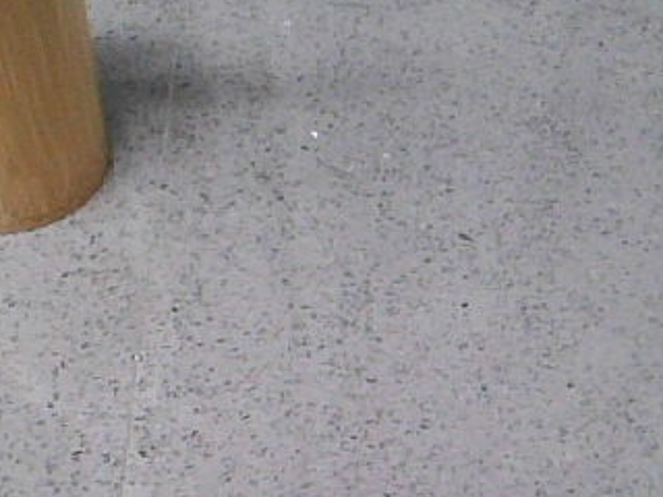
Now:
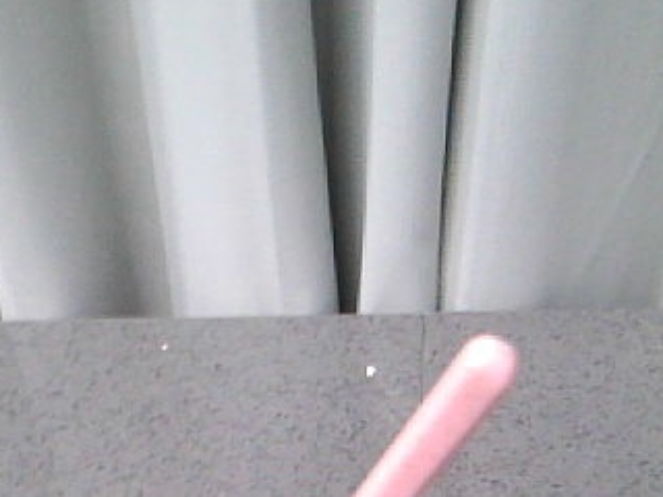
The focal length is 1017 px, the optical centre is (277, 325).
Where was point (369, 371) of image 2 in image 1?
out of view
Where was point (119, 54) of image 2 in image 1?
out of view
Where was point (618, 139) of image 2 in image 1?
out of view
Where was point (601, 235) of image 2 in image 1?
out of view
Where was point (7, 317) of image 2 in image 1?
out of view
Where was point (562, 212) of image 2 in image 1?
out of view
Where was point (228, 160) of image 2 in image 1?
out of view
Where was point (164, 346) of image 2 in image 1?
out of view
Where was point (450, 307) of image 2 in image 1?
out of view
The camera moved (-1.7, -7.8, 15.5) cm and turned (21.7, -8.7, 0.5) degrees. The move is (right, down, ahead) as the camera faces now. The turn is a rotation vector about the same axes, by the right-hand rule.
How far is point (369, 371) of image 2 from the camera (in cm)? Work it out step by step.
Same point in image 1: out of view, so can't triangulate
Depth by eye ≈ 49.7 cm
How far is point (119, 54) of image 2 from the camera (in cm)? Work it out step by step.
Same point in image 1: out of view, so can't triangulate
Depth by eye ≈ 50.6 cm
